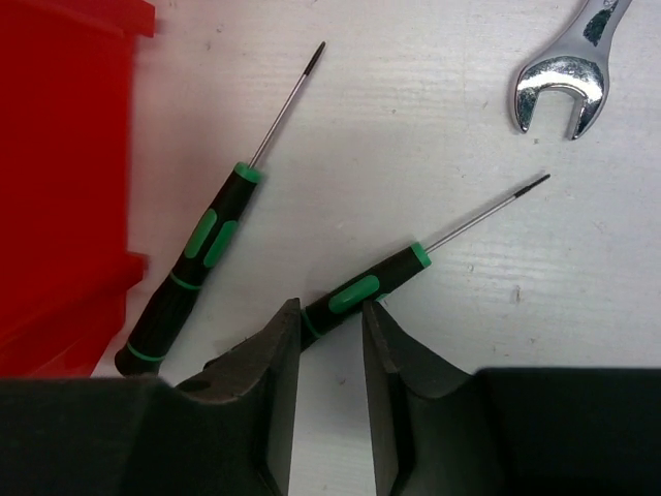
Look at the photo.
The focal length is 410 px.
For the screwdriver @ <360, 284> versus the wrench @ <563, 72> in the camera frame, the vertical direction is down.
In this picture, the wrench @ <563, 72> is positioned, with respect to the screwdriver @ <360, 284>, to the right.
